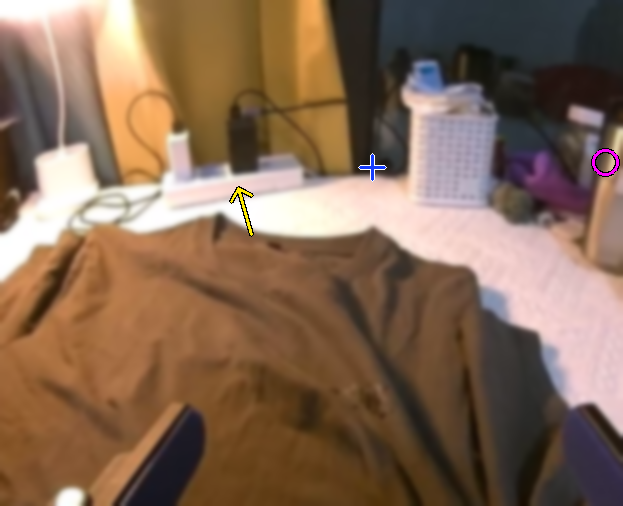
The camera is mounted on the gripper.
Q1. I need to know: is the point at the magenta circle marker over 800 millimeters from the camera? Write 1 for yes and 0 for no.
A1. 0

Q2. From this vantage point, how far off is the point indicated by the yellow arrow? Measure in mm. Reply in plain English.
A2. 546 millimeters.

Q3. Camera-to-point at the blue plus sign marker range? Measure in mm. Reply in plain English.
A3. Around 592 millimeters.

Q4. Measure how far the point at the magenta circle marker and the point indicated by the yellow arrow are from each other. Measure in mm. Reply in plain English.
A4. About 428 millimeters.

